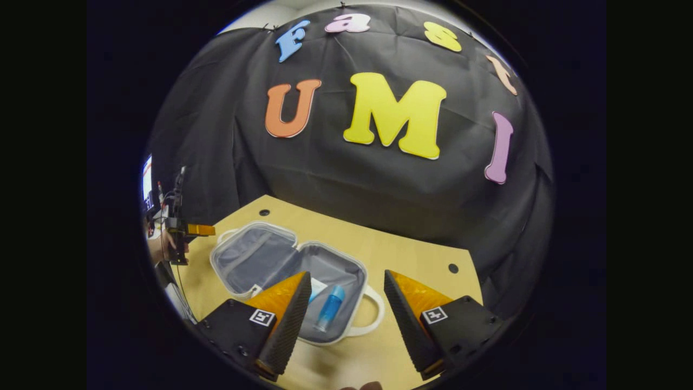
In terms of distance from the camera, does the pale blue tube at (317, 286) exceed point (316, 132)? True or false?
Answer:
False.
In terms of distance from the camera, does point (433, 257) exceed point (233, 304)? True or false?
Answer:
True.
In terms of distance from the camera, does point (470, 222) exceed point (447, 144)? True or false?
Answer:
True.
How far back from the lens is point (446, 103), in cm? Reply in plain English.
Answer:
The camera is separated from point (446, 103) by 45.0 cm.
Please tell me the depth of point (363, 270) as seen from the camera. I need it in cm. Reply in plain English.
Answer:
The distance from the camera to point (363, 270) is 42.7 cm.
